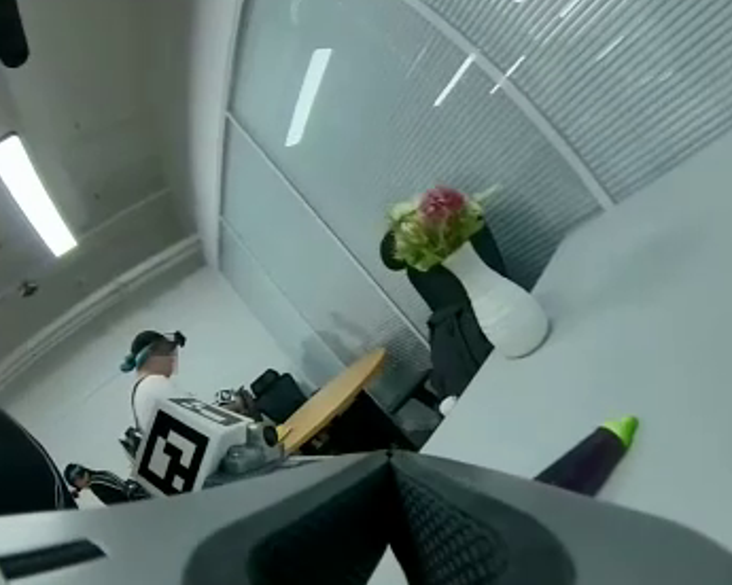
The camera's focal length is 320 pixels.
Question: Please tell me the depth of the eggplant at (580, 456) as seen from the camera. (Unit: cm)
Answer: Around 20.3 cm

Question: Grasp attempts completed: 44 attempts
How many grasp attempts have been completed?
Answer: A total of 44 grasp attempts have been completed.

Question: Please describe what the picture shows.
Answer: The picture shows a tilted view of an indoor room from a gripper, with a dark purple eggplant and a white vase of flowers on a white table, and people, a wooden tabletop and frosted glass panels in the background.

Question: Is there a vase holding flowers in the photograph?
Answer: Yes, a vase holding flowers is present.

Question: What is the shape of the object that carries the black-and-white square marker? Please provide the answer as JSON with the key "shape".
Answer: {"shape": "cube"}

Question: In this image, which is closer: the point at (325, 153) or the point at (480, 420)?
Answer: The point at (480, 420)

